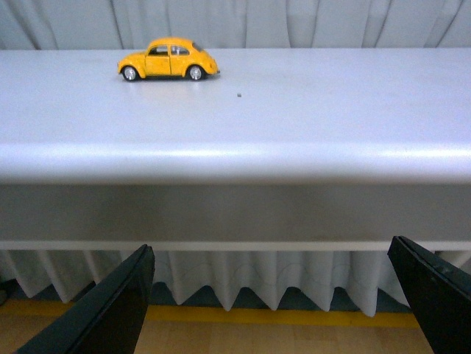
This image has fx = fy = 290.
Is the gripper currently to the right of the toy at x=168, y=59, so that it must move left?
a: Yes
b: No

a

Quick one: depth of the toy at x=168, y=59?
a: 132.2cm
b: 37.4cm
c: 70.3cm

b

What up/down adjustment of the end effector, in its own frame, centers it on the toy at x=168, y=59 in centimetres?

Up 1.7cm.

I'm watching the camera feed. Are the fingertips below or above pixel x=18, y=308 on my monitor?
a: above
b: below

a

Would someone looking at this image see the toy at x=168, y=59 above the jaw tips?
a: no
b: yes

b

